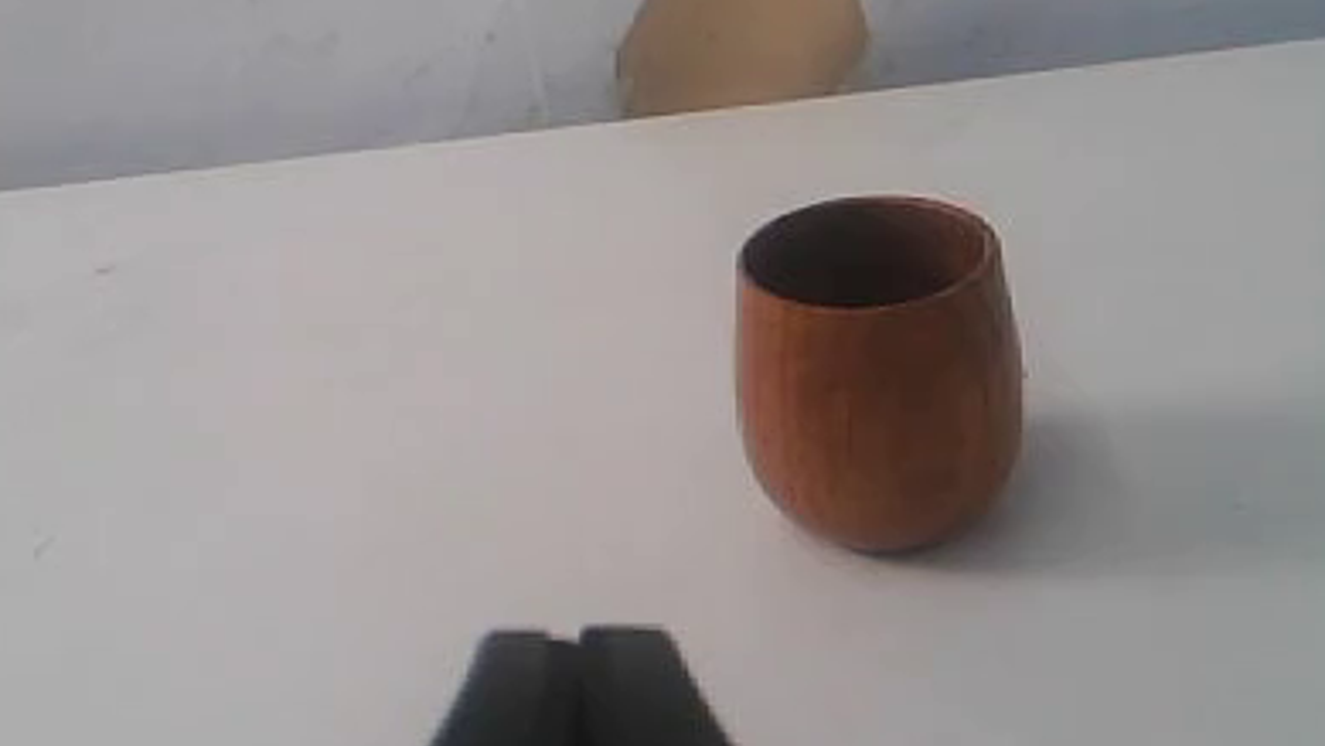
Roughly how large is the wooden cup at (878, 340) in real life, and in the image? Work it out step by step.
Real size ≈ 9.3 cm
Endpoints: (878, 199), (878, 550)
Size in pixels = 550 - 199 = 351 px
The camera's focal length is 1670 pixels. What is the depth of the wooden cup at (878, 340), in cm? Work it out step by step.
Depth = focal length * real size / size in pixels = 1670 * 9.3 / 351 = 44.2 cm
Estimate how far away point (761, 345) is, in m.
0.425
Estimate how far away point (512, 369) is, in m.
0.556
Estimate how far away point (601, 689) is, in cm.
10.4
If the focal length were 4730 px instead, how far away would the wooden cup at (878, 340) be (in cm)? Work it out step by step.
Depth = focal length * real size / size in pixels = 4730 * 9.3 / 351 = 125.3 cm
